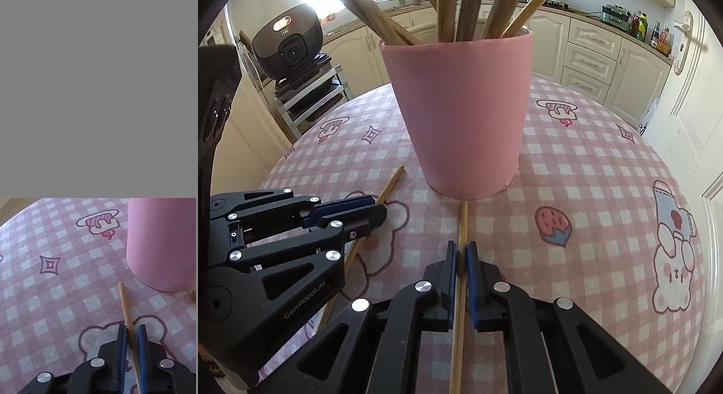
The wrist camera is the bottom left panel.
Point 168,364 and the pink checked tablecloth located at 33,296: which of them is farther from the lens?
the pink checked tablecloth located at 33,296
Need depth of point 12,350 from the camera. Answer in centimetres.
approximately 12.8 centimetres
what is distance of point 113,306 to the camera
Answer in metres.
approximately 0.138 metres
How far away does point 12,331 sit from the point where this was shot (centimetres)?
approximately 13.6 centimetres
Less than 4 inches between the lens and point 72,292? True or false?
false
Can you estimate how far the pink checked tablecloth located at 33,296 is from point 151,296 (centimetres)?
approximately 10.4 centimetres
